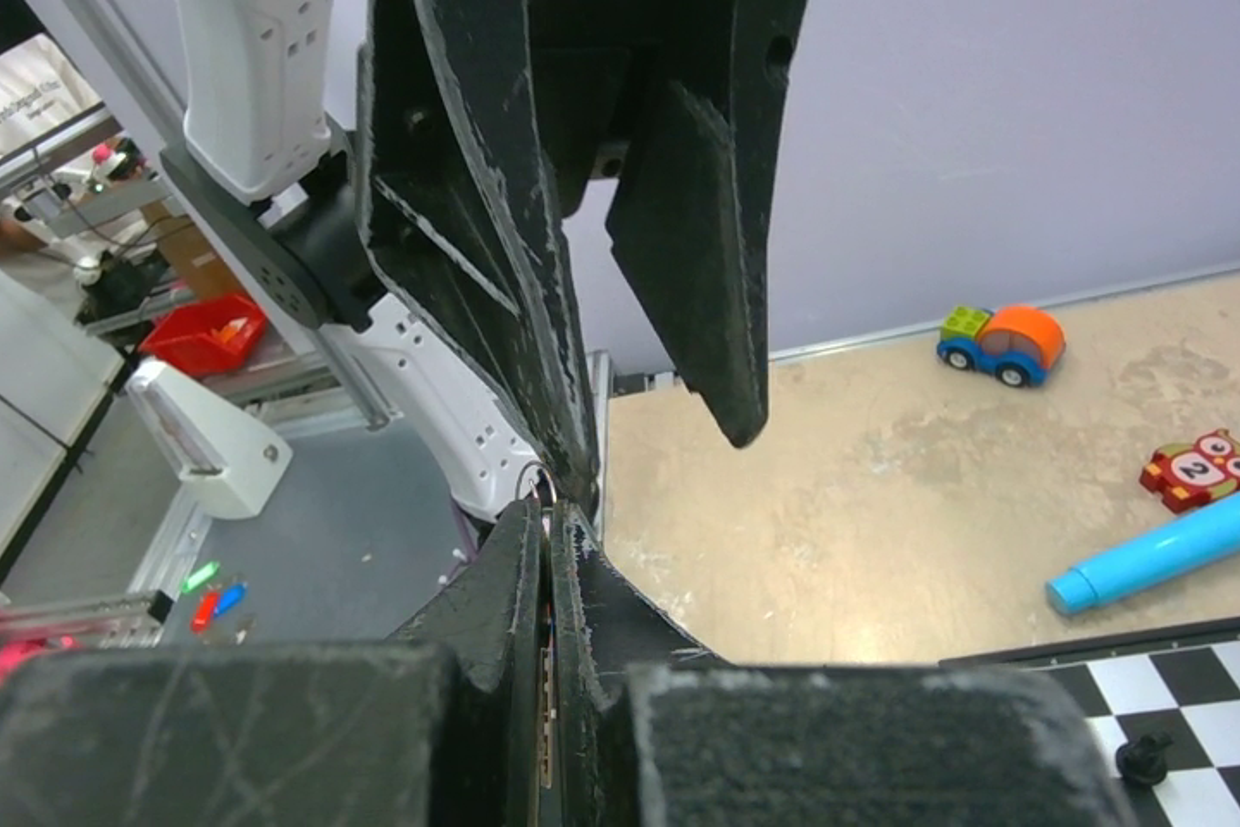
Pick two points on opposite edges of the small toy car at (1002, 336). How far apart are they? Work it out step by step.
Physical span ~ 6.2 cm
Opposite edges: (991, 372), (1012, 305)
Span in pixels = sqrt((1012 - 991)**2 + (372 - 305)**2) = 70 px
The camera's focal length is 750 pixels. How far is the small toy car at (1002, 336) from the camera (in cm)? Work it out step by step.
Depth = focal length * physical span / span in pixels = 750 * 6.2 / 70 = 66.4 cm
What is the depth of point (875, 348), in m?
0.759
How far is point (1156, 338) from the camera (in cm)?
65.7
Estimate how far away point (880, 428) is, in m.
0.692
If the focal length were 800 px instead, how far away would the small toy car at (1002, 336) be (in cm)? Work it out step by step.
Depth = focal length * physical span / span in pixels = 800 * 6.2 / 70 = 70.9 cm
